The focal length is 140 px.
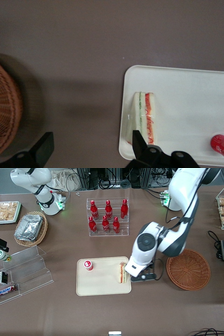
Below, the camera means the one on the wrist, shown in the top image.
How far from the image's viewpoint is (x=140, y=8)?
0.351m

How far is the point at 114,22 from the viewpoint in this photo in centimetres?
35.4

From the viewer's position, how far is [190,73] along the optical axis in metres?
0.363

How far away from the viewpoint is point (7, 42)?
36.1 cm

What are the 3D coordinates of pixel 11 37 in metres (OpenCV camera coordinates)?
(-0.270, -0.129, 0.359)

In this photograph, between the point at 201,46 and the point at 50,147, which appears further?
the point at 201,46

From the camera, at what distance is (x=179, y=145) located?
0.383m

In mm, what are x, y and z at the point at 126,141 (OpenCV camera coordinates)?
(37, 156, 382)

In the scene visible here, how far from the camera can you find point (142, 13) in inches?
13.84

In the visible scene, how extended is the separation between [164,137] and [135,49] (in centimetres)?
25.7

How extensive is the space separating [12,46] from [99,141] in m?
0.351

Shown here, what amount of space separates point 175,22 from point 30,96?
437 millimetres

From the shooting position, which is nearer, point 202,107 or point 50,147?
point 50,147

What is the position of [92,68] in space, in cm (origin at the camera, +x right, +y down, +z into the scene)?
(-5.6, -4.6, 36.7)

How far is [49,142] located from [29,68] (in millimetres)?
301

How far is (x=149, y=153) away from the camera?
0.333ft

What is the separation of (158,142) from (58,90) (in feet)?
1.043

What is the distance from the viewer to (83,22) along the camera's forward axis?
0.355 m

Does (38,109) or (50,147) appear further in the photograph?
(38,109)

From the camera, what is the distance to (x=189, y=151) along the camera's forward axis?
385 millimetres

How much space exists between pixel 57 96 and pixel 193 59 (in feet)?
1.260
